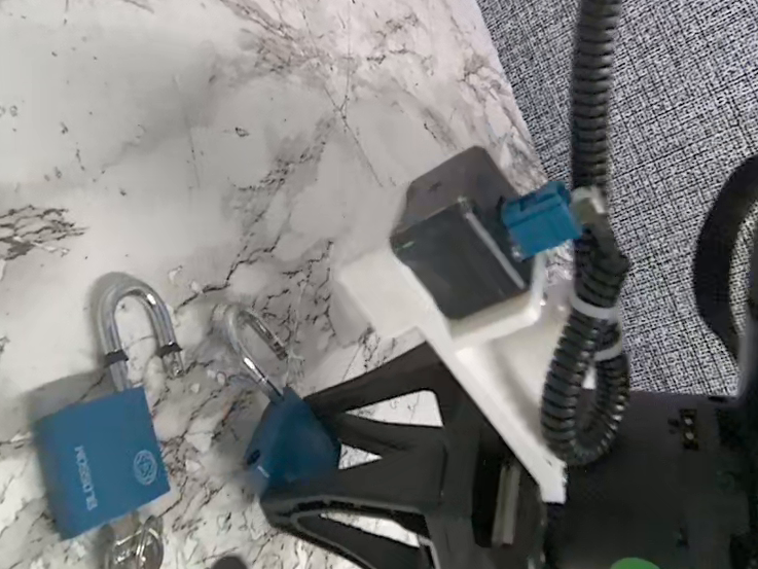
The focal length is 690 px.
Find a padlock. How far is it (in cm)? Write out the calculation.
Position in the image: (95, 440)
Edges: (37, 422), (154, 433)
Apparent size = sqrt((154 - 37)^2 + (433 - 422)^2) = 118 px
True size ≈ 3.7 cm
Distance from the camera = focal length * true size / apparent size = 690 * 3.7 / 118 = 21.6 cm
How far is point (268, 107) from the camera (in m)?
0.375
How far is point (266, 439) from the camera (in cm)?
25.5
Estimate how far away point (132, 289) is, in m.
0.255
